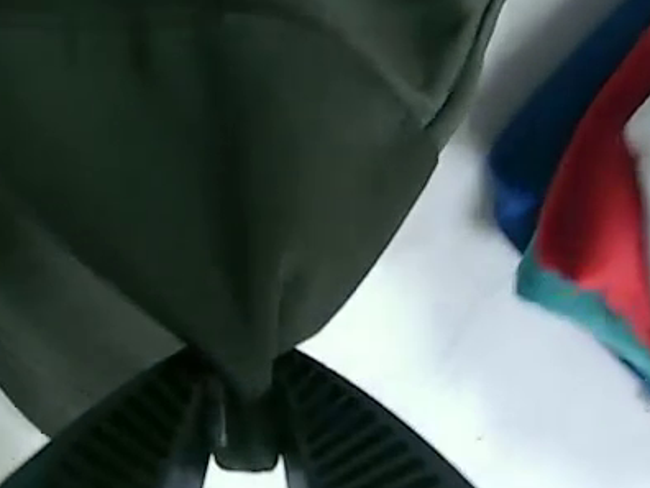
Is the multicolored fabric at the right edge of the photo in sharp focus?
No, it looks soft and blurry.
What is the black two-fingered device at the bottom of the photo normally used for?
It is used to grasp and hold objects.
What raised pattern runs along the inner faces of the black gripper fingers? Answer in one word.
Ridges
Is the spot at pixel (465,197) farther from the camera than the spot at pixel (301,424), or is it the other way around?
Farther: the spot at pixel (465,197)
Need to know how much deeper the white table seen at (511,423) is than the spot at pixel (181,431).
By about 14.5 cm.
